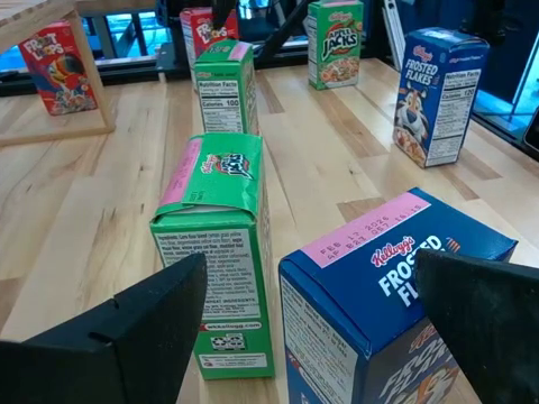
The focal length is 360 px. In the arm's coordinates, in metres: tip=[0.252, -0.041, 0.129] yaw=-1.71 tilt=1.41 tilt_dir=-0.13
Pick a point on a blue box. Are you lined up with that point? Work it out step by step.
Blue box: pixel (395, 279)
Where the gripper would land, going straight down: (308, 286)
Error right in the image ≈ 0.027 m
Error up in the image ≈ 0.001 m
Image right, in the arm's axes = (cos(yaw), sin(yaw)) = (cos(-1.71), sin(-1.71)) = (-0.139, -0.990)
Image up, in the arm's axes = (-sin(yaw), cos(yaw)) = (0.990, -0.139)
Move = error right × image right + error up × image up = 0.027 × (-0.139, -0.990) + 0.001 × (0.990, -0.139) = (-0.003, -0.027) m
Goal = tip + move = (0.252, -0.041) + (-0.003, -0.027) = (0.249, -0.068) m
Length of the move = √((-0.003)² + (-0.027)²) = 0.027 m
Lined up (within 0.02 m)? 0.027 ≥ 0.02, so no
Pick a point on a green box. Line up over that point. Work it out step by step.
Green box: pixel (216, 242)
Where the gripper would land, going straight down: (308, 286)
Error right in the image ≈ -0.035 m
Error up in the image ≈ 0.036 m
Image right, in the arm's axes = (cos(yaw), sin(yaw)) = (cos(-1.71), sin(-1.71)) = (-0.139, -0.990)
Image up, in the arm's axes = (-sin(yaw), cos(yaw)) = (0.990, -0.139)
Move = error right × image right + error up × image up = -0.035 × (-0.139, -0.990) + 0.036 × (0.990, -0.139) = (0.041, 0.030) m
Goal = tip + move = (0.252, -0.041) + (0.041, 0.030) = (0.293, -0.011) m
Length of the move = √(0.041² + 0.030²) = 0.051 m
Lined up already (within 0.02 m)? 0.051 ≥ 0.02, so no
